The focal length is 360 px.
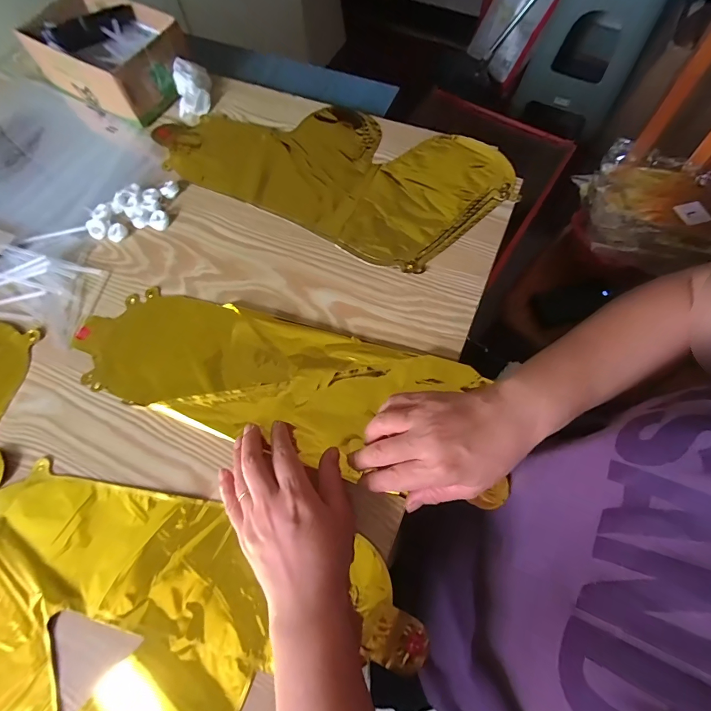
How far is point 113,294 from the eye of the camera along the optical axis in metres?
0.408

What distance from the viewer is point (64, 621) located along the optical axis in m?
0.294

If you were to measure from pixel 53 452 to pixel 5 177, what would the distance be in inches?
15.58

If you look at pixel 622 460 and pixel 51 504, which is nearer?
pixel 622 460

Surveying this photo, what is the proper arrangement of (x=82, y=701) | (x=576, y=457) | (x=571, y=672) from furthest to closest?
(x=82, y=701) > (x=576, y=457) > (x=571, y=672)

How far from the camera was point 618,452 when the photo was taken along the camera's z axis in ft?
0.715

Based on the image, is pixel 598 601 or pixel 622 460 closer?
pixel 598 601

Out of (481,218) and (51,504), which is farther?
(481,218)

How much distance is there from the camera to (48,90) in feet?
1.800

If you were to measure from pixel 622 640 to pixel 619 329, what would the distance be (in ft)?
0.687

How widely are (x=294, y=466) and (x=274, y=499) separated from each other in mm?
28

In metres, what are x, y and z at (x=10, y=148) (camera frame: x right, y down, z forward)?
(-0.460, -0.276, 0.485)

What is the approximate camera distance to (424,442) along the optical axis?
27.1 cm

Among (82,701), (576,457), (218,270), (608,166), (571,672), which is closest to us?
(571,672)

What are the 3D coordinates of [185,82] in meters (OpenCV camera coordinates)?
(-0.233, -0.375, 0.499)

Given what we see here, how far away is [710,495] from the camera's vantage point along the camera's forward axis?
0.175 m

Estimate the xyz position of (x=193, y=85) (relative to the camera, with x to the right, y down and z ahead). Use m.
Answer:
(-0.222, -0.369, 0.497)

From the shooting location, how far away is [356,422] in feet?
1.114

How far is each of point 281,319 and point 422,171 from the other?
255mm

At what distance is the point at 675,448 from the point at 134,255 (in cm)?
51.9

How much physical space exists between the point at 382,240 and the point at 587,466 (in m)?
0.296

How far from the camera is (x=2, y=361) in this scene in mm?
382

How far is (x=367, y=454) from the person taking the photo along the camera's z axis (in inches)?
11.53
